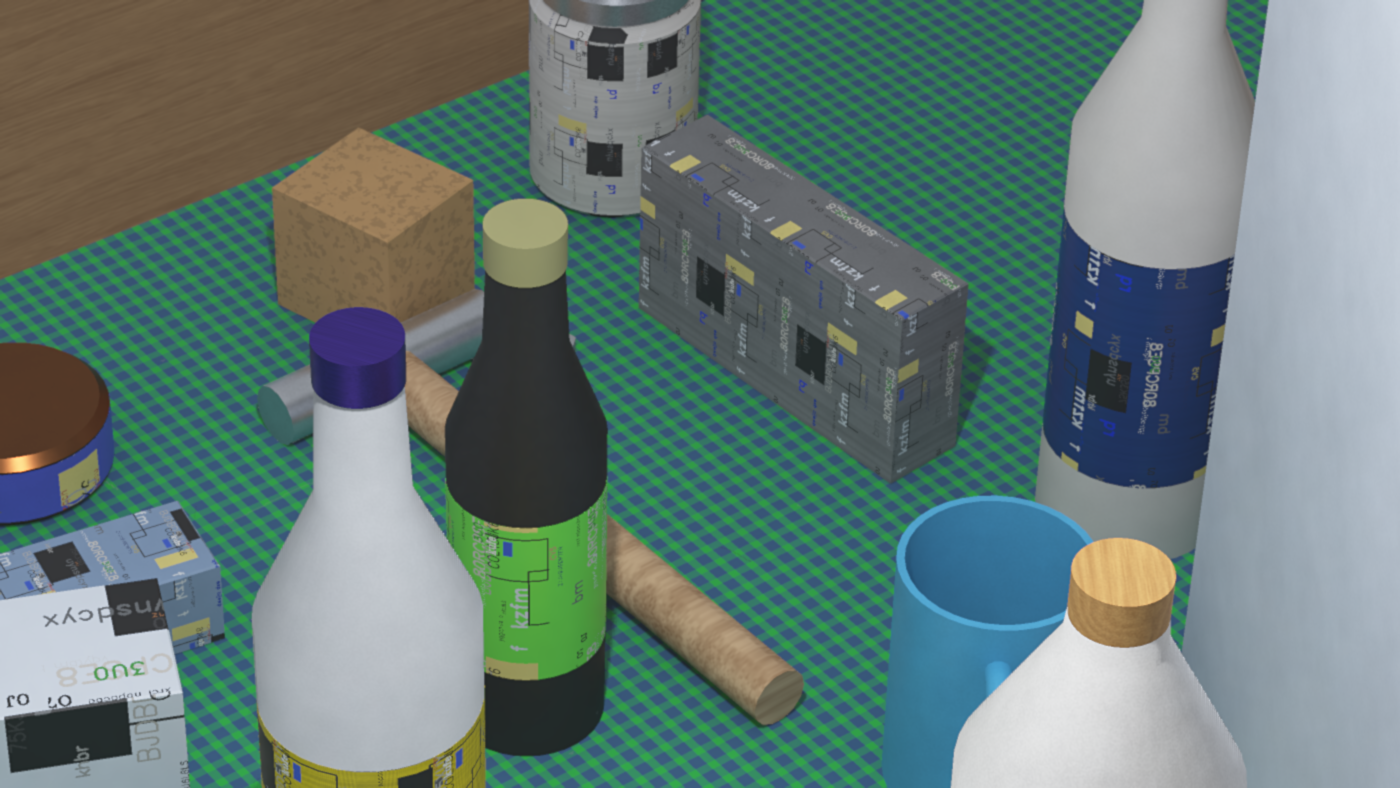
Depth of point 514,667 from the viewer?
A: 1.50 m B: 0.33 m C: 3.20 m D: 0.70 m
A
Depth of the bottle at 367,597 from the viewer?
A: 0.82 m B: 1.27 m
B
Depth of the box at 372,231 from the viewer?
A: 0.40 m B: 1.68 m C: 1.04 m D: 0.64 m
B
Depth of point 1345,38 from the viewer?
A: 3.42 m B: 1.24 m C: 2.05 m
B
